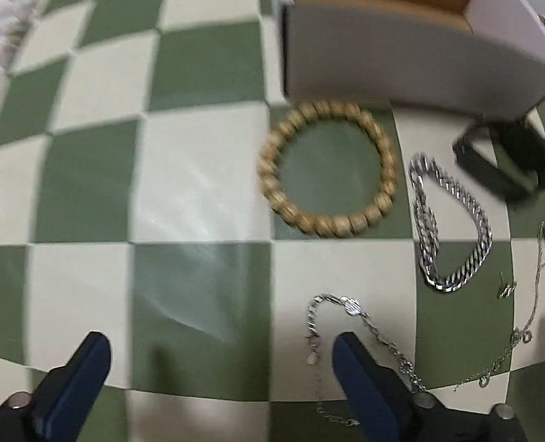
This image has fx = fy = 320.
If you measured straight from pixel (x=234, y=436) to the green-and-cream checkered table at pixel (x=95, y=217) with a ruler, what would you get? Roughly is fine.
14 centimeters

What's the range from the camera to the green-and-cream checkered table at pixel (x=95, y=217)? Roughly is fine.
16 centimeters

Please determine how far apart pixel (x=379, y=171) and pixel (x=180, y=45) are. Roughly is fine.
16 centimeters

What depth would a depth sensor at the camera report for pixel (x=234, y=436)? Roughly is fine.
13 centimeters

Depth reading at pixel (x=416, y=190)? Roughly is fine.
16 centimeters

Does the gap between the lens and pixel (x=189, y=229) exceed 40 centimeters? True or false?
false

